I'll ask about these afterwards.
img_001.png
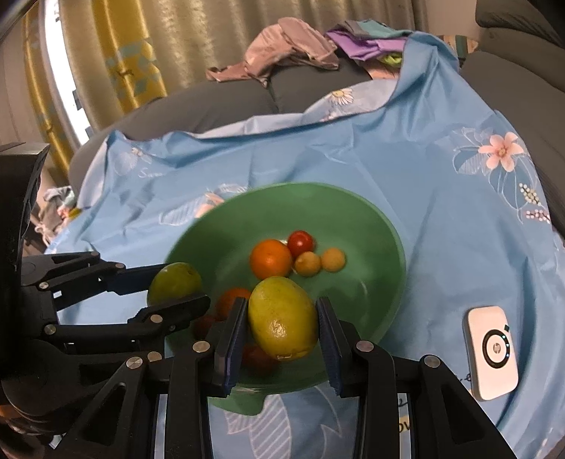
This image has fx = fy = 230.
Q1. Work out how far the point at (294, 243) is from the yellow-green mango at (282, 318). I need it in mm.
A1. 157 millimetres

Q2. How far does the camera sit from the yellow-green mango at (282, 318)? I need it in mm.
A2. 96 millimetres

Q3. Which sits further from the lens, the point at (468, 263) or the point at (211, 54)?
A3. the point at (211, 54)

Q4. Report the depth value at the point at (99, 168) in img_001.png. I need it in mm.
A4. 524 millimetres

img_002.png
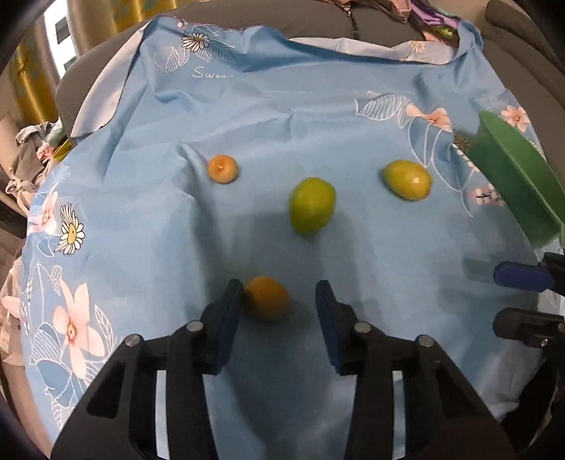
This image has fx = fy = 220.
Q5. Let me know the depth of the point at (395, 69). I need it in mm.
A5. 372 millimetres

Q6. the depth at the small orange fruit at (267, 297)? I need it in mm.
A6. 117 millimetres

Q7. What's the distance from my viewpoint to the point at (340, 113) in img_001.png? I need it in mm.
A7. 485 millimetres

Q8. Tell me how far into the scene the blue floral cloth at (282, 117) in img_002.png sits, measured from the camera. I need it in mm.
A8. 193 millimetres

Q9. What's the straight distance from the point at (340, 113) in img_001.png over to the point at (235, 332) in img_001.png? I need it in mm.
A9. 535 millimetres

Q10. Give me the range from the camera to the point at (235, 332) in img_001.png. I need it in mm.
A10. 86 millimetres

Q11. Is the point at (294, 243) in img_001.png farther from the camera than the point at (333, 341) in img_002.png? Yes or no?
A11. yes

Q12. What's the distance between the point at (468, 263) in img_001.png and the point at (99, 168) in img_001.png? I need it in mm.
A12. 884 millimetres

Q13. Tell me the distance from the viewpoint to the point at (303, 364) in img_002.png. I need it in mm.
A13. 112 millimetres

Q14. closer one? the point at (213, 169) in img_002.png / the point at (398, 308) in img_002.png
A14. the point at (398, 308) in img_002.png

